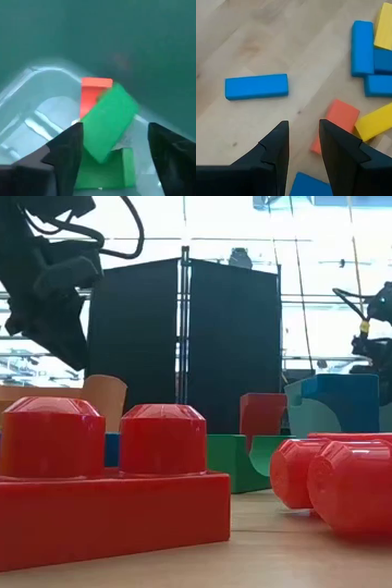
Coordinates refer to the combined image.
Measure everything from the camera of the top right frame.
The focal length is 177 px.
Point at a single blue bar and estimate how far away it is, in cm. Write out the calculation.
Position in the image: (256, 86)
Edge pixels: (224, 89), (288, 84)
Apparent size = √((288 − 224)² + (89 − 84)²) = 64 px
Physical size ≈ 7.4 cm
Depth = focal length × physical size / apparent size = 177 × 7.4 / 64 = 20.5 cm
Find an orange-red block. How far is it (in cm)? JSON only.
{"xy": [343, 115], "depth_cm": 18.7}
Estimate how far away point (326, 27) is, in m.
0.248
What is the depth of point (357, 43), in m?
0.226
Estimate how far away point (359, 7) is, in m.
0.259
